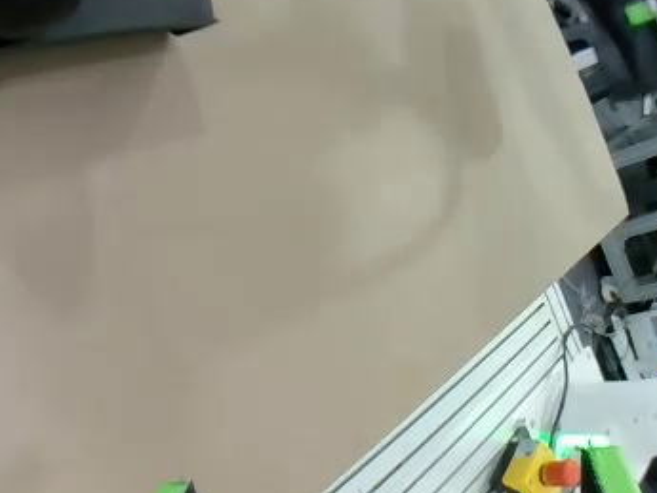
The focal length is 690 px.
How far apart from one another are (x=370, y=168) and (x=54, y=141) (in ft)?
0.976

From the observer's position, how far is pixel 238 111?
1.804ft

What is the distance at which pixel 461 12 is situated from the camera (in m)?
0.813

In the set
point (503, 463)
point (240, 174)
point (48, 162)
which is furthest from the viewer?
point (503, 463)

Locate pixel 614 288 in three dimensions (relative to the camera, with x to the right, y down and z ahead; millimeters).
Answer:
(1249, 175, 2859)

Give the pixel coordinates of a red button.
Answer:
[568,473]

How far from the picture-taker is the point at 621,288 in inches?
110.11

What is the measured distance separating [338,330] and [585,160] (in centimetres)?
55.7

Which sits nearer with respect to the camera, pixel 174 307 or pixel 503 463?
pixel 174 307

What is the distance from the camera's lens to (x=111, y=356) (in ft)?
1.416

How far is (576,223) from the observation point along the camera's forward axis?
88.1 cm

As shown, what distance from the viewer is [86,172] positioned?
17.74 inches

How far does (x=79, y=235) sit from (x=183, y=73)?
0.160 m

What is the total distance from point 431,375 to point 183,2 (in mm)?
388

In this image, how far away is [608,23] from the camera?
29.34 inches

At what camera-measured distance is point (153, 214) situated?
1.570ft

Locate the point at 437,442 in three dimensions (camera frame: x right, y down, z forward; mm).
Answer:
(130, 237, 808)

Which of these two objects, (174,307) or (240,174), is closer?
(174,307)
